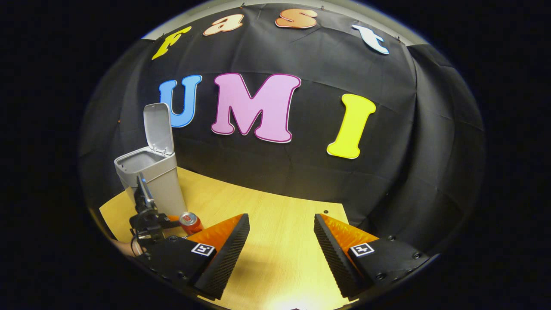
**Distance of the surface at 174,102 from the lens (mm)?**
494 mm

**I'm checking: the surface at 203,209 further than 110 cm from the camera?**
no

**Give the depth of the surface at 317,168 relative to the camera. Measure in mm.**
582 mm

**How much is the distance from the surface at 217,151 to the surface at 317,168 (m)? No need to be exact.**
0.48 m

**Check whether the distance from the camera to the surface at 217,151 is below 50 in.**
yes

